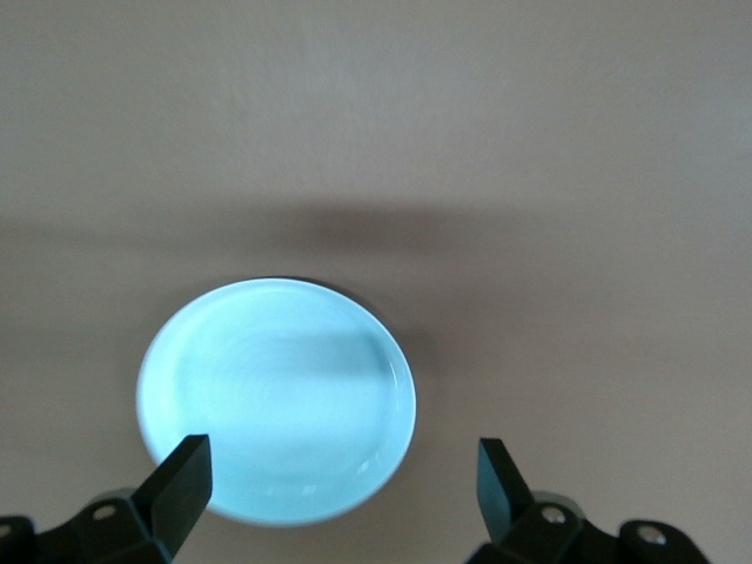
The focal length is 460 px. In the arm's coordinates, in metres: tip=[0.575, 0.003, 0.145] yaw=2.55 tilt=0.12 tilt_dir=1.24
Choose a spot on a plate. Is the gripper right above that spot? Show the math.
Plate: at (277, 367)
Where the gripper would land: (353, 323)
Offset right in the image: about -0.053 m
Offset up in the image: about -0.031 m
Image right, in the arm's axes = (cos(yaw), sin(yaw)) = (cos(2.55), sin(2.55)) = (-0.830, 0.558)
Image up, in the arm's axes = (-sin(yaw), cos(yaw)) = (-0.558, -0.830)
Move = offset right * image right + offset up * image up = -0.053 * (-0.830, 0.558) + (-0.031) * (-0.558, -0.830) = (0.061, -0.004) m
New position = tip + move = (0.575, 0.003) + (0.061, -0.004) = (0.636, -0.001) m
Length of the move = sqrt(0.061^2 + (-0.004)^2) = 0.061 m
Lined up (within 0.02 m)? 0.061 >= 0.02, so no
